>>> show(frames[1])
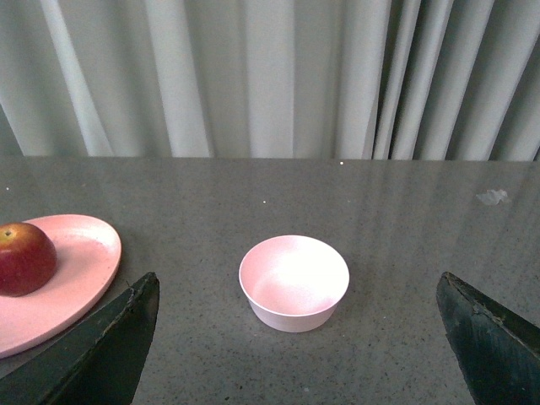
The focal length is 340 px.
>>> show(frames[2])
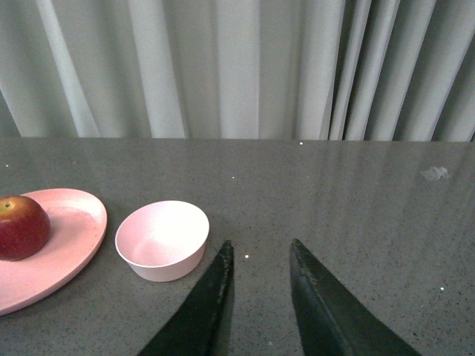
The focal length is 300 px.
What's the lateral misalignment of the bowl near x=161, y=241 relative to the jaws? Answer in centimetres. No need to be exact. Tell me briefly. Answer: About 12cm left, I think.
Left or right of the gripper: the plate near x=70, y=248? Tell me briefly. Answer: Hmm, left.
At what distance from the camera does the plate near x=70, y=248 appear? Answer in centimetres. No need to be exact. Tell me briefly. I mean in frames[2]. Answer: Approximately 41cm.
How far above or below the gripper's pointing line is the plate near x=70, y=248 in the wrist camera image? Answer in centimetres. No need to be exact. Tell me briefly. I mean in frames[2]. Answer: Jog 22cm down.
